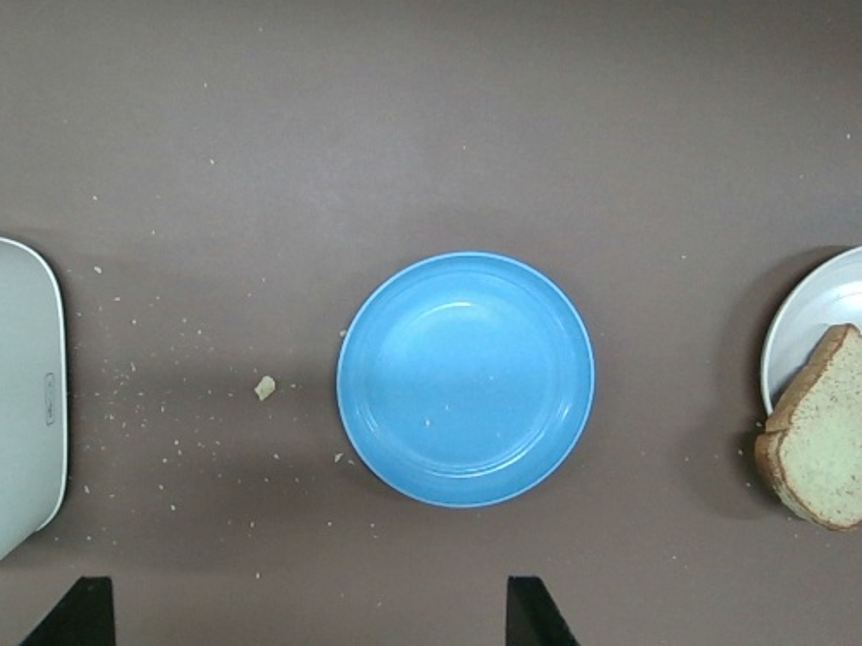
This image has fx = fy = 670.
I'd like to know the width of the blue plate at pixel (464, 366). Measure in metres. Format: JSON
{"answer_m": 0.199}
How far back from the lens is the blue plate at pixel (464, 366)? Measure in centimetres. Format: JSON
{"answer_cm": 52.4}
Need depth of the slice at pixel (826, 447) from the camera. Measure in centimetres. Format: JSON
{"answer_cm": 50.1}
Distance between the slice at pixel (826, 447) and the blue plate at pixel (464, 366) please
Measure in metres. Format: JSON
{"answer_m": 0.280}
